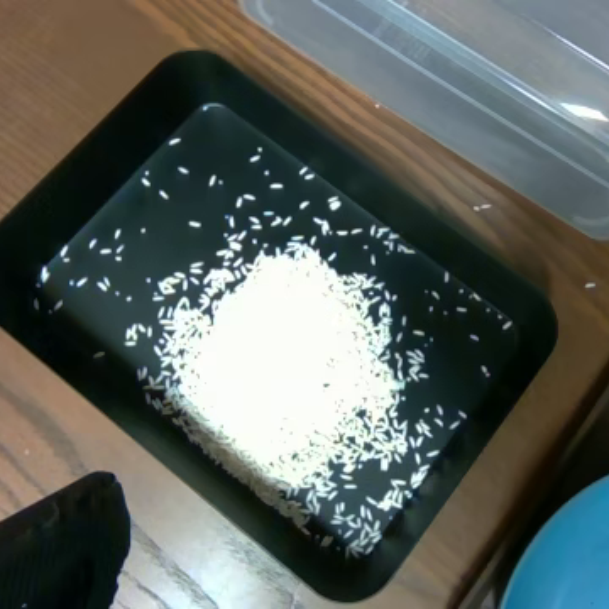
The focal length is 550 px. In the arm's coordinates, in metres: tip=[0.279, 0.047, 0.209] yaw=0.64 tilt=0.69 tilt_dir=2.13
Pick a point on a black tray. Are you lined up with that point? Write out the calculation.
Black tray: pixel (197, 102)
Where the gripper would land, going straight down: (353, 456)
Offset right in the picture ≈ -0.103 m
Offset up in the picture ≈ 0.211 m
Picture right, in the arm's axes = (cos(yaw), sin(yaw)) = (cos(0.64), sin(0.64)) = (0.802, 0.597)
Picture up, in the arm's axes = (-sin(yaw), cos(yaw)) = (-0.597, 0.802)
Move = offset right × picture right + offset up × picture up = -0.103 × (0.802, 0.597) + 0.211 × (-0.597, 0.802) = (-0.209, 0.108) m
Goal = tip + move = (0.279, 0.047) + (-0.209, 0.108) = (0.070, 0.155) m
Distance to move = √((-0.209)² + 0.108²) = 0.235 m
Lined up (within 0.02 m)? 0.235 ≥ 0.02, so no
